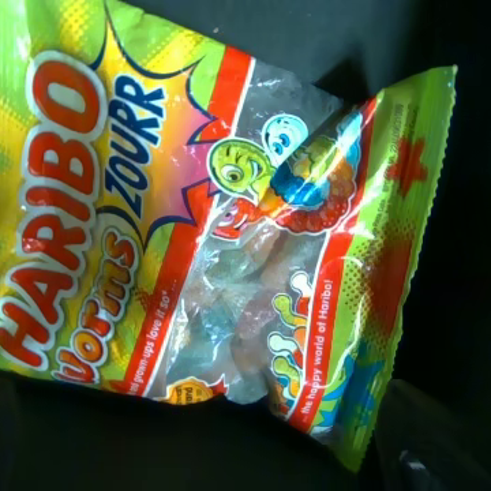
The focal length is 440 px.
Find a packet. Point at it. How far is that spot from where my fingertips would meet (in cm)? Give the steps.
Where the fingertips would meet: pixel (189, 403), depth ~ 9.5 cm
Packet: pixel (180, 239), depth ~ 13.4 cm
Forward = object depth - fingertip depth = 13.4 - 9.5 = 3.9 cm
Right of the fingertips ~ -0.3 cm
Down from the fingertips ~ -3.6 cm
Distance = sqrt(forward**2 + right**2 + down**2) = sqrt(3.9**2 + (-0.3)**2 + (-3.6)**2) = 5.3 cm
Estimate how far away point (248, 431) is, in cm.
17.9
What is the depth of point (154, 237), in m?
0.136
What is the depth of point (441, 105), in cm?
13.7
